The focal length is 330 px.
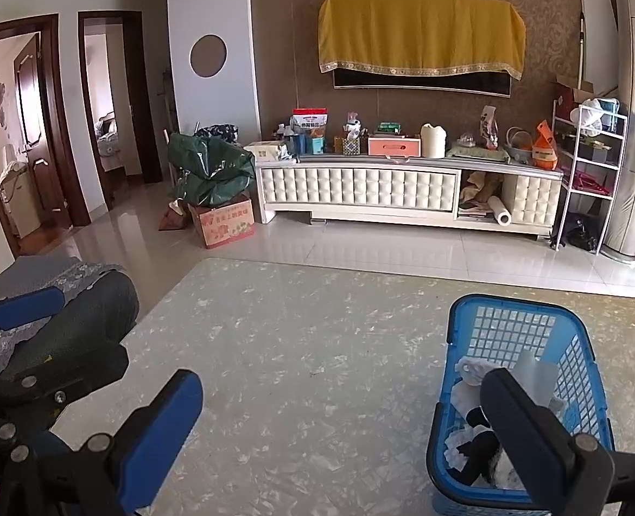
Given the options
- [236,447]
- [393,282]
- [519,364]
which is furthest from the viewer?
[393,282]

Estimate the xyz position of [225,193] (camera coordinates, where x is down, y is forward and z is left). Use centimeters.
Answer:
(-34.1, 169.2, 49.0)

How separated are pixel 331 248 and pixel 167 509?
4.692 ft

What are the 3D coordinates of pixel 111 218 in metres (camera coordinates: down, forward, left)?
(-0.361, 2.498, 1.814)

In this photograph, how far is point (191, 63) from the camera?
188.5 cm

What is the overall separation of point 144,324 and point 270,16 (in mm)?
1967

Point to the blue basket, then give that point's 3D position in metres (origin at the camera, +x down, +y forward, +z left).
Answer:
[579, 367], at (0.121, 0.274, -0.296)

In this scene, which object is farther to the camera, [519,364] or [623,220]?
[623,220]

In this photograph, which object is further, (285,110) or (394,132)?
(285,110)

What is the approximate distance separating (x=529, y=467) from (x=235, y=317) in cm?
54.8

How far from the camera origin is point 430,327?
0.50m

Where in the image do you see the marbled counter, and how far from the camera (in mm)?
[313, 394], 413 mm

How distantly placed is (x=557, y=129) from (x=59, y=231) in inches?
149.85

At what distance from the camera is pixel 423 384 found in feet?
1.33

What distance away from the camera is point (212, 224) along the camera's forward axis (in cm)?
168.8

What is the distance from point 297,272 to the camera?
26.92 inches

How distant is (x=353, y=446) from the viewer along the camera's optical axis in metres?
0.34

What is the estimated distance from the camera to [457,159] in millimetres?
1502

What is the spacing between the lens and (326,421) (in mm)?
373
